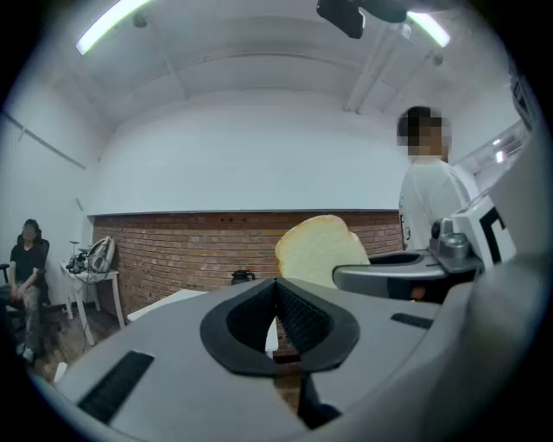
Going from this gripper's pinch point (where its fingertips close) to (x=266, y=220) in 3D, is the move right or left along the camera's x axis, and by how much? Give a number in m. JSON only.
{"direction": "left", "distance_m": 0.086}

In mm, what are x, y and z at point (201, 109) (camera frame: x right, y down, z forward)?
(-861, -1280, 1125)

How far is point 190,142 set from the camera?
3.408 ft

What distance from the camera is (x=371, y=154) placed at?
1131mm

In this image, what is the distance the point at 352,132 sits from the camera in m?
1.169

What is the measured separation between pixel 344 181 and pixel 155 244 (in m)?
1.863

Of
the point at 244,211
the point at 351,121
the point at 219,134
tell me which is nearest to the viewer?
the point at 244,211

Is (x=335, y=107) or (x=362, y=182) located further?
(x=335, y=107)

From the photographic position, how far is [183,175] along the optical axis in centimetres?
97.8

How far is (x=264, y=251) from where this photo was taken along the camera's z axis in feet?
3.423

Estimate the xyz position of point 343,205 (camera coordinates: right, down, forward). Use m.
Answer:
(0.559, -0.108, 1.005)

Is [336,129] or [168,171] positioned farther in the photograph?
[336,129]

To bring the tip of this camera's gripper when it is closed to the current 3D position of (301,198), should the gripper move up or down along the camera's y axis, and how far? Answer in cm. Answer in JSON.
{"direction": "up", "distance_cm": 20.8}

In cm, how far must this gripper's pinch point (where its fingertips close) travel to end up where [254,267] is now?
98.4

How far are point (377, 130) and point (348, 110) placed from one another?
45.3 cm

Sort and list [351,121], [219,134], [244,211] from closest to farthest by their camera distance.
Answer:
[244,211], [219,134], [351,121]

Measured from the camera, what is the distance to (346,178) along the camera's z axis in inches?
41.36

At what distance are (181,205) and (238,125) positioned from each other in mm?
917

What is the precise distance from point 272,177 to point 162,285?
143.4cm

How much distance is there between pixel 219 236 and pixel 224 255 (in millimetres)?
174

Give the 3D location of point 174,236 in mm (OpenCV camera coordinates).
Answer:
(-942, 168, 1024)

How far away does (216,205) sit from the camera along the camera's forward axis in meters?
0.950

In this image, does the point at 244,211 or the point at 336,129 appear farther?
the point at 336,129

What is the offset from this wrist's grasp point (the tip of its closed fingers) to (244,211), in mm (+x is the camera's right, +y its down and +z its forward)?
(-243, -113, 865)

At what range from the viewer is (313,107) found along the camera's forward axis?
1199 mm

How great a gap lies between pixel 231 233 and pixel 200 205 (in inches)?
13.29

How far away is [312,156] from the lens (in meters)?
1.062
